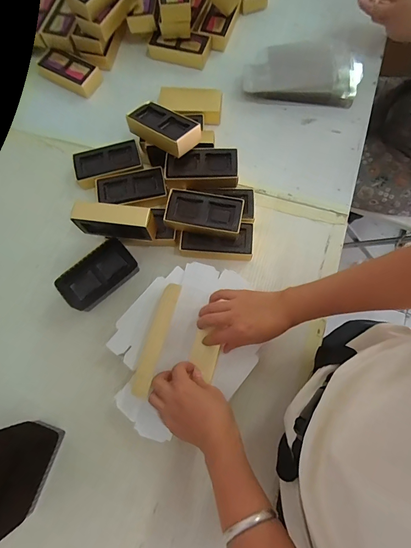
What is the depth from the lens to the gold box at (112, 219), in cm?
49.0
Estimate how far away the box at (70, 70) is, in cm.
63.8
